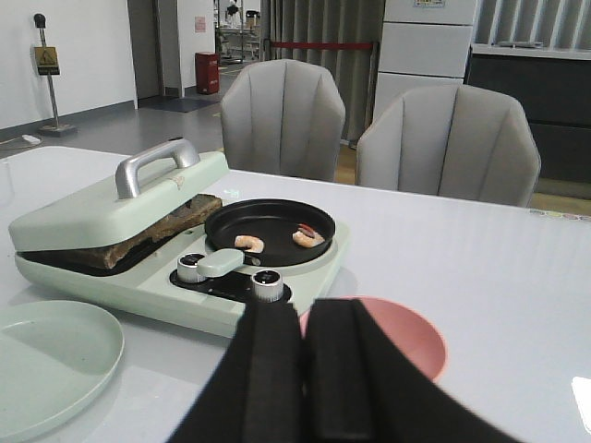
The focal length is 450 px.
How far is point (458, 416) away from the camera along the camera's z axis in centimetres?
6.8

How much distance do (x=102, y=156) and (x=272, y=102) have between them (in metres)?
0.904

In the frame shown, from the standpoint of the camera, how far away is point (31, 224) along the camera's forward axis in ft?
1.619

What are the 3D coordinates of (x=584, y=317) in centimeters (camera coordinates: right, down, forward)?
(35.1, 12.9, 55.1)

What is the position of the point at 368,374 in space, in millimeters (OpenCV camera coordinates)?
(14, 29, 81)

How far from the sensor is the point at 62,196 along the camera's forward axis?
0.837 m

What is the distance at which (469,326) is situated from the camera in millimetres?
525

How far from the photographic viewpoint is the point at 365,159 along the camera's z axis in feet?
4.263

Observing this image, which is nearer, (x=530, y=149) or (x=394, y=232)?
(x=394, y=232)

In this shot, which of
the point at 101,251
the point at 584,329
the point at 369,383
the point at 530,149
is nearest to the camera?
the point at 369,383

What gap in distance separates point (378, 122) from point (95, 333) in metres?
1.027

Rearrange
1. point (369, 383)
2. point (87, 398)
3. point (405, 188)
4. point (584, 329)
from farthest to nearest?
point (405, 188) → point (584, 329) → point (87, 398) → point (369, 383)

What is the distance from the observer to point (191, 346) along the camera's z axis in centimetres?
47.1

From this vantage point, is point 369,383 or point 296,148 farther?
point 296,148

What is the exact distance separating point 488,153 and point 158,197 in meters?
1.026

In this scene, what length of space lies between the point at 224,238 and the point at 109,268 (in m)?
0.142

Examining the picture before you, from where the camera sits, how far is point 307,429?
76 mm

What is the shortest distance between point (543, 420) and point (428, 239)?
35.4 centimetres

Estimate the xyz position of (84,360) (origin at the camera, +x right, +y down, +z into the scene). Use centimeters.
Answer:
(-20.0, 14.3, 43.9)

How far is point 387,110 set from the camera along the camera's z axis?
1331mm

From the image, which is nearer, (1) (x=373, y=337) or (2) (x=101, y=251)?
(1) (x=373, y=337)

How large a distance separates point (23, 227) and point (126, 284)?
0.136 meters

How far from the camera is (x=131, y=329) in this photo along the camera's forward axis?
1.613 feet
